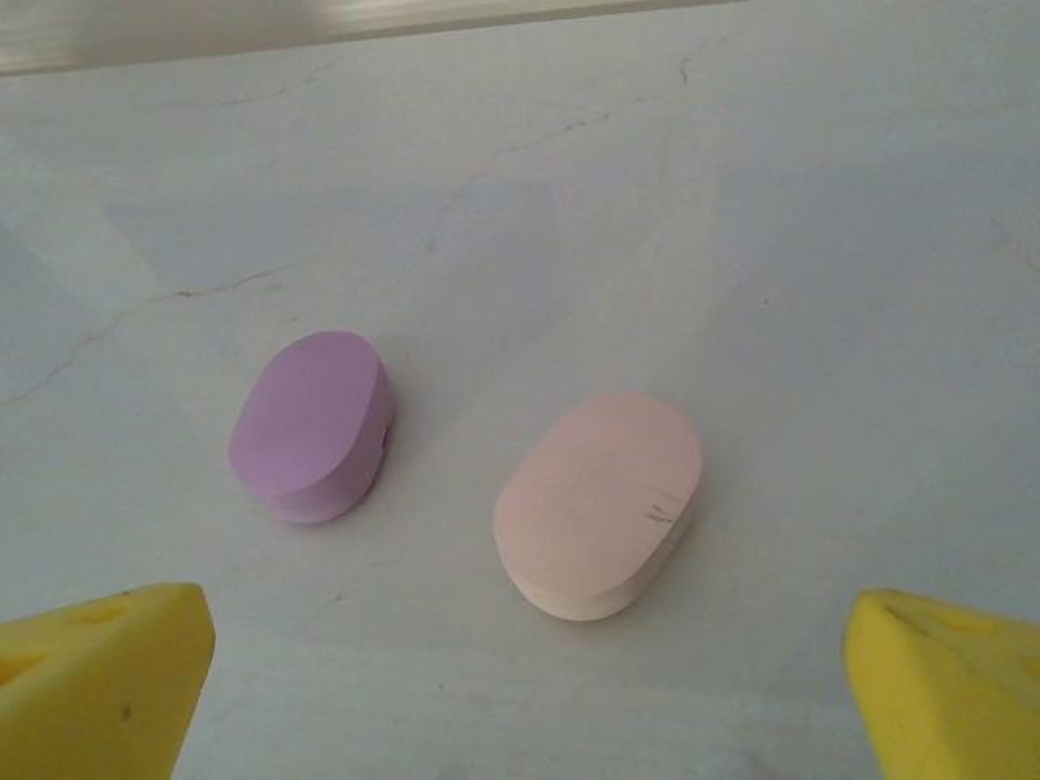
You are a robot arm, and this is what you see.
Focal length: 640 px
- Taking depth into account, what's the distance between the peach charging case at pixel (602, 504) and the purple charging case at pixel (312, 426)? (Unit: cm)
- 8.8 cm.
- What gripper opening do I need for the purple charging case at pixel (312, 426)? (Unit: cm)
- 4.6 cm.
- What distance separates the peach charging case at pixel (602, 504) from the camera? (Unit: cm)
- 15.1 cm.
